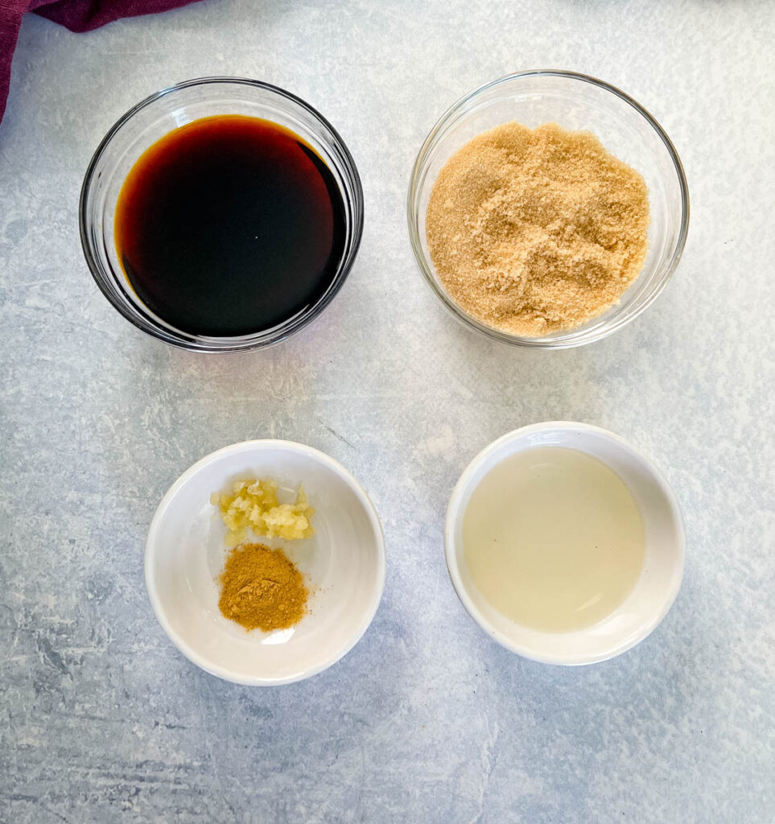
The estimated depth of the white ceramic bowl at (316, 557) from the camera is 32.0 cm.
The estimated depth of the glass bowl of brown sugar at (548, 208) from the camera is 28.4 cm.
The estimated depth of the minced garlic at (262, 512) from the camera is 31.0 cm.
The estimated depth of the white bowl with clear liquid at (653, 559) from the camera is 30.4 cm.
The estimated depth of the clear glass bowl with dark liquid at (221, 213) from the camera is 29.3 cm.
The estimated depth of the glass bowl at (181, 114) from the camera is 31.2 cm.
